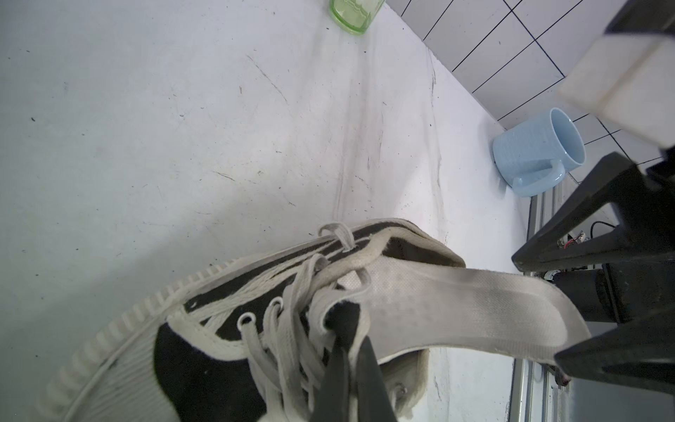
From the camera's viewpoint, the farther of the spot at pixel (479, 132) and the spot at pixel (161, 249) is the spot at pixel (479, 132).
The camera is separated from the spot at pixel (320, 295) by 8.9 cm.
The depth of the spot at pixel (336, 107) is 26.5 cm.
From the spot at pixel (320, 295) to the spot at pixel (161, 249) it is 13.8 cm.
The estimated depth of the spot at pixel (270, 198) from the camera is 20.4 cm.
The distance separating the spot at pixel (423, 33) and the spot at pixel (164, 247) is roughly 51.2 cm.
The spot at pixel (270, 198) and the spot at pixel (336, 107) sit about 12.9 cm from each other.
